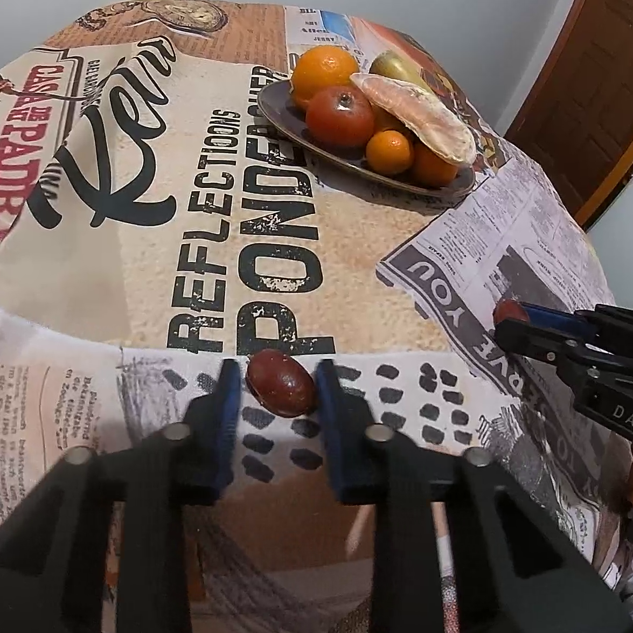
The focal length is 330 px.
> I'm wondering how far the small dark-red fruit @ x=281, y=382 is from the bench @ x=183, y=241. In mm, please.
85 mm
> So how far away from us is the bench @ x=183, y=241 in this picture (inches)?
6.2 in
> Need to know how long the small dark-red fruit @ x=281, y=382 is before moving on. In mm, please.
31 mm
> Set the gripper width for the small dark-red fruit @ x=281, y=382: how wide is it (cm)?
2.1 cm
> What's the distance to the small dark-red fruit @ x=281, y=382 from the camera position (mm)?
116 mm
